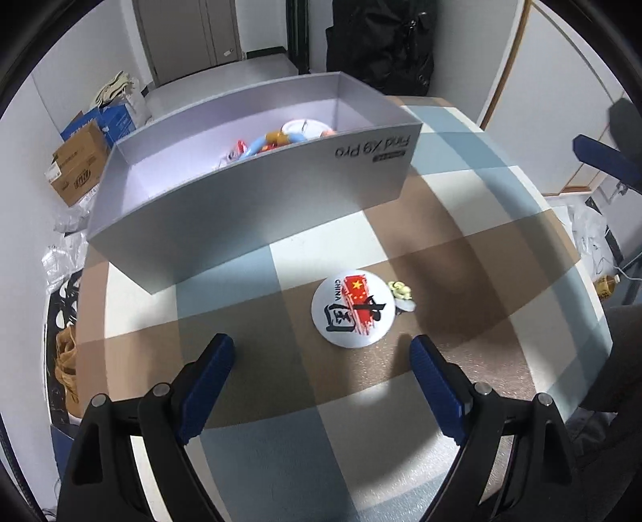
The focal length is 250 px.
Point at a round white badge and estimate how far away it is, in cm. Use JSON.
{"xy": [351, 311], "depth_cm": 12.1}
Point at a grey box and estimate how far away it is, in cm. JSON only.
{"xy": [257, 201], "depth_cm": 11.2}
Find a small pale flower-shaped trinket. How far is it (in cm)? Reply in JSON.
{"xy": [401, 295], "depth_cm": 12.3}
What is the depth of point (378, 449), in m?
0.094
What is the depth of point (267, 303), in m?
0.129
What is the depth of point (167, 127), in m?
0.126
